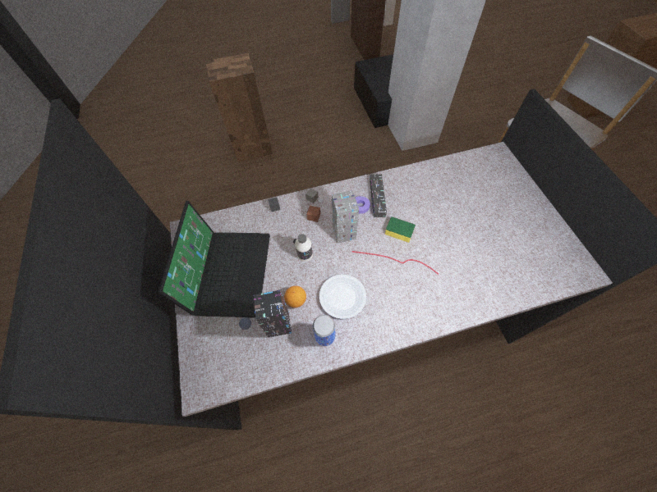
### Q: distance between the sponge seen at x=400, y=229 and the box seen at x=345, y=216?
My estimate is 245 millimetres.

### Where along the depth axis is the box seen at x=345, y=216, counting from the camera?
Depth: 1119 millimetres.

### what is distance of the sponge seen at x=400, y=229 to the camera
The camera is 1242 millimetres from the sponge seen at x=400, y=229.

